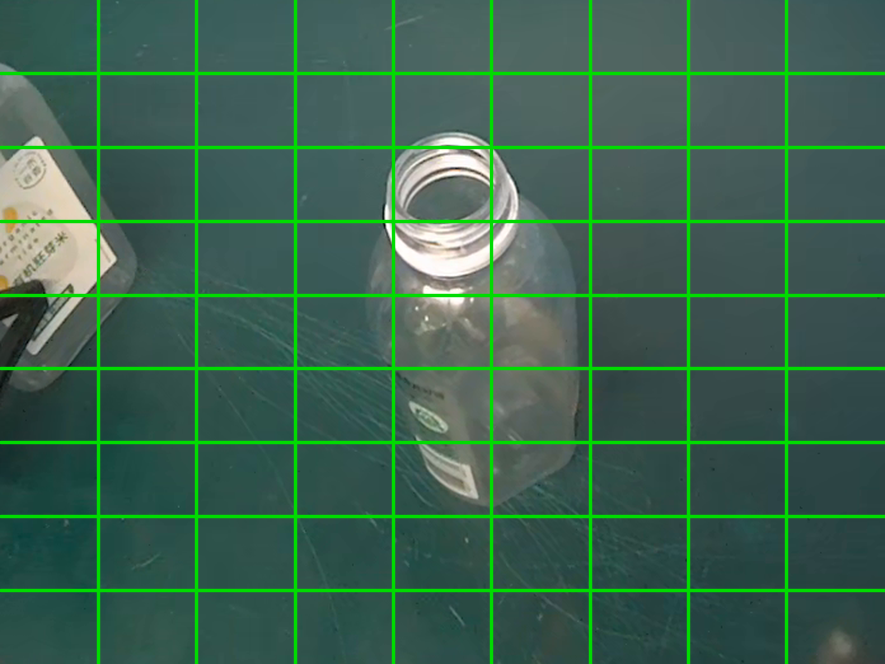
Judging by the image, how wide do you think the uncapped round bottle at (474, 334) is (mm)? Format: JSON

{"estimate_mm": 70}

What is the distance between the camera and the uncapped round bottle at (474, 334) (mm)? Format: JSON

{"estimate_mm": 269}

